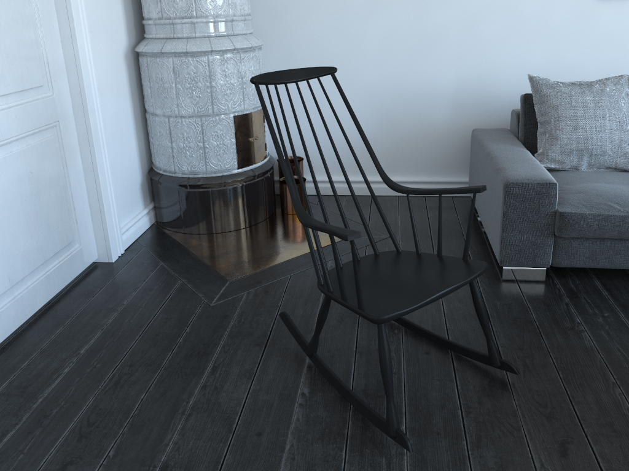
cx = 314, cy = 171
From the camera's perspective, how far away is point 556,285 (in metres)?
2.41

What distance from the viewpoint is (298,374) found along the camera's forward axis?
1.89m

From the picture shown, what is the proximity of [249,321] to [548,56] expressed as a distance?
233cm

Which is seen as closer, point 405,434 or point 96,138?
point 405,434

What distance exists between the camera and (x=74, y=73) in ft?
8.24

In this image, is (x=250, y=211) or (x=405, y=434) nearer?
(x=405, y=434)

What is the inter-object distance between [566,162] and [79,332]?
2.36m

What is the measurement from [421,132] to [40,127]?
2.18 meters

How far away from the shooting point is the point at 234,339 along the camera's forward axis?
211 cm

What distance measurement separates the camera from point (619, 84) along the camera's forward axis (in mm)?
2747

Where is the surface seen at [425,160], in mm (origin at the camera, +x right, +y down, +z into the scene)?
(719, -70, 3506)

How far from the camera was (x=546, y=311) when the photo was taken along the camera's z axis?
7.24 ft

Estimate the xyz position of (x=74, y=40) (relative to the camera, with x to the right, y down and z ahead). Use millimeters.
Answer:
(-1096, -595, 2465)

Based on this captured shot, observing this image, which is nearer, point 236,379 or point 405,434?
point 405,434

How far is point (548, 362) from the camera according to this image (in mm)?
1903

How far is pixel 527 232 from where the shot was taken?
7.74ft

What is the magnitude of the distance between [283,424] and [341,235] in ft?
2.16

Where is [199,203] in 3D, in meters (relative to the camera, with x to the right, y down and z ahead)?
(-0.65, 0.18, 3.04)

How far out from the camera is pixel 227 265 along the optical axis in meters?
2.70

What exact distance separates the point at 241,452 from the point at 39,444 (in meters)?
0.62

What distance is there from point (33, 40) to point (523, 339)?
7.59ft

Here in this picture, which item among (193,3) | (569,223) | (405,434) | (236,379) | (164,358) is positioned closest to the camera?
(405,434)

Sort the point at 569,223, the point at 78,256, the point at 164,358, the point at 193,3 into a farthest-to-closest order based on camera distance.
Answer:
the point at 193,3 > the point at 78,256 > the point at 569,223 > the point at 164,358
